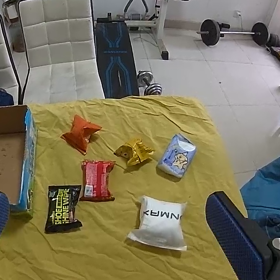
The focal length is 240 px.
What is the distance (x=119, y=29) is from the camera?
1834 mm

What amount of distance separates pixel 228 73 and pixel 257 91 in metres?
0.32

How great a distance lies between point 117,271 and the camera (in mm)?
430

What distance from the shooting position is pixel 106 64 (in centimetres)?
163.9

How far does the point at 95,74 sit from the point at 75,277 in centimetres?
99.7

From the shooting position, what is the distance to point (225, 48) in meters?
2.25

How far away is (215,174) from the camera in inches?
22.81

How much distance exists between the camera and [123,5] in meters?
1.95

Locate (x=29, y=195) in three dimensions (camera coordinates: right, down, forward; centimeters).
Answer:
(-23.2, 12.1, 45.8)

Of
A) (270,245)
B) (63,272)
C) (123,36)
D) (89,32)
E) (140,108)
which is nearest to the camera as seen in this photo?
(270,245)

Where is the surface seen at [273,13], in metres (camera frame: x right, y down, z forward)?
(1.655, -1.444, 2.210)

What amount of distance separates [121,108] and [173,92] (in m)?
1.17

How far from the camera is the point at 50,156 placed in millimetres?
553

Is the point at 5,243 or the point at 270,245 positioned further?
the point at 5,243

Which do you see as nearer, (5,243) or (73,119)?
(5,243)

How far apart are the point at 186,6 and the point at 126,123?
203.9cm

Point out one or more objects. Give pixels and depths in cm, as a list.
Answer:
- black packet (63, 209): 47.9 cm
- white packet (159, 223): 45.8 cm
- yellow packet (134, 153): 55.1 cm
- red packet (97, 180): 51.6 cm
- table (71, 267): 41.9 cm
- orange packet (81, 132): 56.2 cm

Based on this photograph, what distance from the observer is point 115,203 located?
516 millimetres
